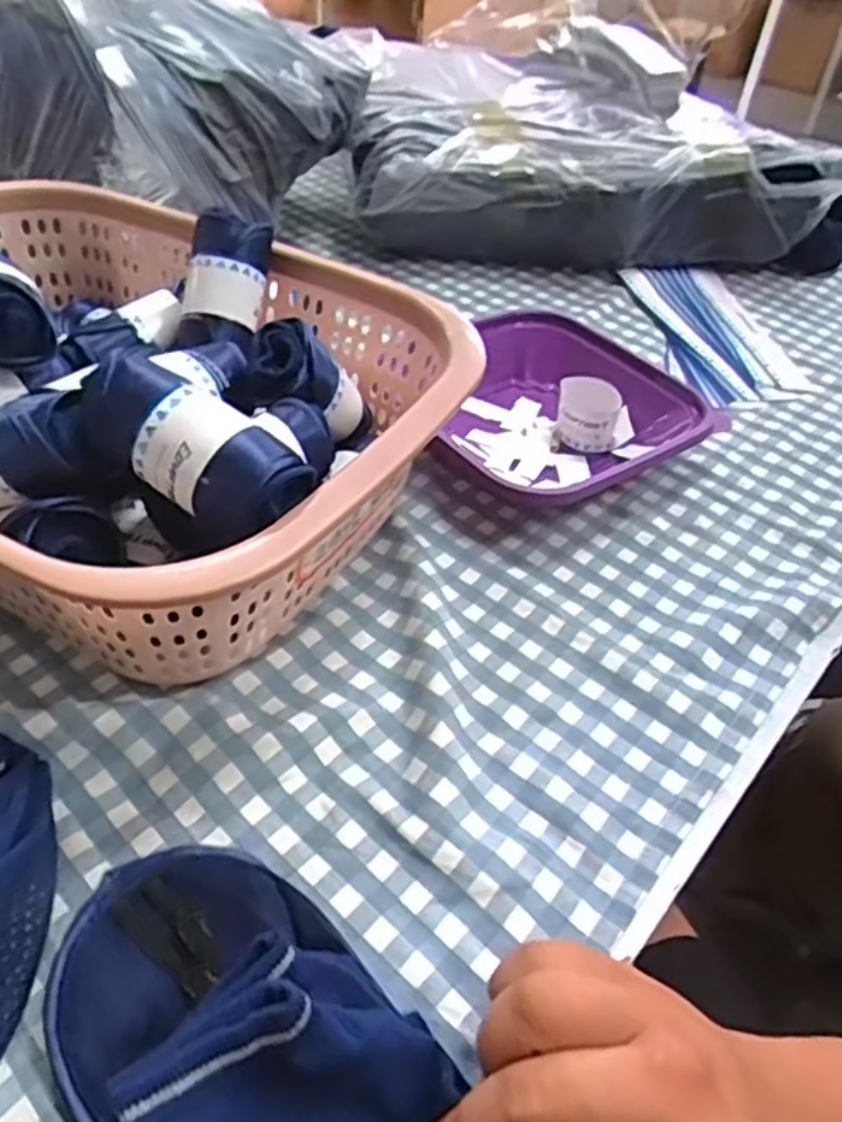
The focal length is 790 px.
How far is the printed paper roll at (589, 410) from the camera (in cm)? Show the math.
Edge pixels: (589, 376), (589, 454)
Physical span ≈ 5.2 cm
Span in the image = 454 - 376 = 78 px
Distance from the camera = focal length × physical span / span in the image = 790 × 5.2 / 78 = 52.7 cm
